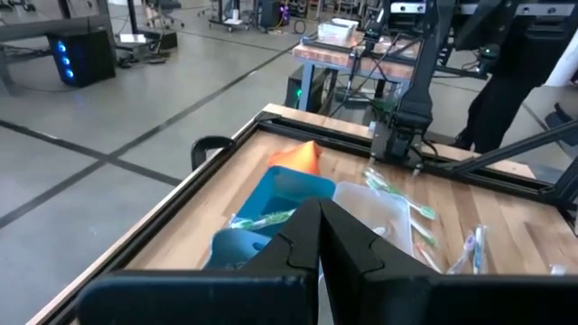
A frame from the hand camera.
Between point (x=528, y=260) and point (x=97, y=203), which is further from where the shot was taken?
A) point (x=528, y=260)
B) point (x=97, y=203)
B
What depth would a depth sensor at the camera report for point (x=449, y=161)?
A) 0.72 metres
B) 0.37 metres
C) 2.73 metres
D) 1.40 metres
A
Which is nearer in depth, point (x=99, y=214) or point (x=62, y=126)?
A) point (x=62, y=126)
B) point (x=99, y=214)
B
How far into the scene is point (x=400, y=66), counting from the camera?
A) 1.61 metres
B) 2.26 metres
A
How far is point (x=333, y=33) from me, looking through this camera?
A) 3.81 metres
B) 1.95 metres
B
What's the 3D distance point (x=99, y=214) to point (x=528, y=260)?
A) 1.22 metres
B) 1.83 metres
B
